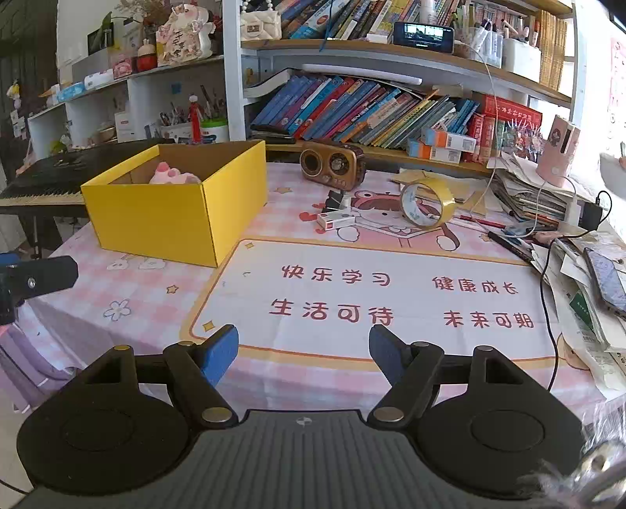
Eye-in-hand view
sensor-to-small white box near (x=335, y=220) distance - 46.0 cm.
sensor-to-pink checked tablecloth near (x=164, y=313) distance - 31.1 cm.
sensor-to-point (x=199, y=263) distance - 38.2 cm.
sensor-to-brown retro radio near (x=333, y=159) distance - 56.8 cm.
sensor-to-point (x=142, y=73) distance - 69.3 cm.
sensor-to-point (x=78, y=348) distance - 33.8 cm.
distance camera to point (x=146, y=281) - 35.7 cm.
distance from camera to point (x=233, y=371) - 26.0 cm.
